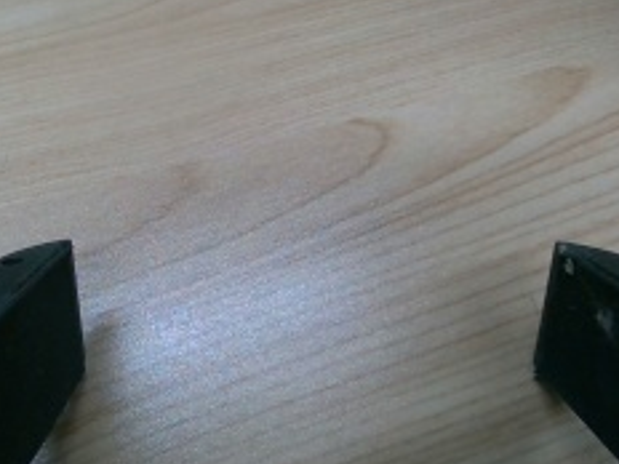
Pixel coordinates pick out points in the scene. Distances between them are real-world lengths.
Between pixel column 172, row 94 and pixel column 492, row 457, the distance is 10 cm.
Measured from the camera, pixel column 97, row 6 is 14 cm away.
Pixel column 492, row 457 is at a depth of 10 cm.
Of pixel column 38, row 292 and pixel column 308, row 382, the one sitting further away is pixel column 308, row 382.
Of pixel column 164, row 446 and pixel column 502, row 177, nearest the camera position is pixel column 164, row 446.
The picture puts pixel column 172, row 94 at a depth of 13 cm.
